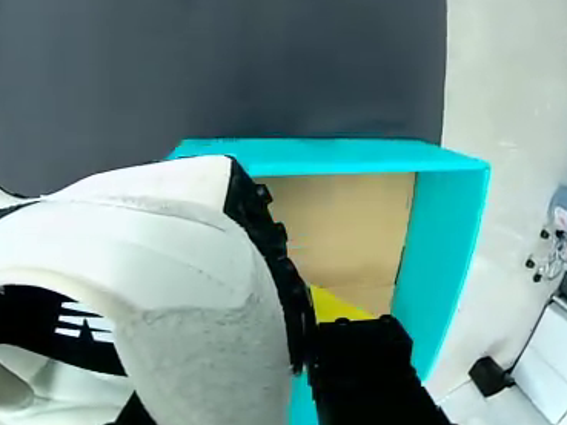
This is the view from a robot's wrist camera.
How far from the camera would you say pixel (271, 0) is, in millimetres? 301 millimetres
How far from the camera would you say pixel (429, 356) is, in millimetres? 360 millimetres
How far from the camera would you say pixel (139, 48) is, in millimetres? 298 millimetres
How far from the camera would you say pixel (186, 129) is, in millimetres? 342 millimetres
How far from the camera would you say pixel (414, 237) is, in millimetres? 409 millimetres
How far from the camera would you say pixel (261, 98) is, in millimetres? 341 millimetres
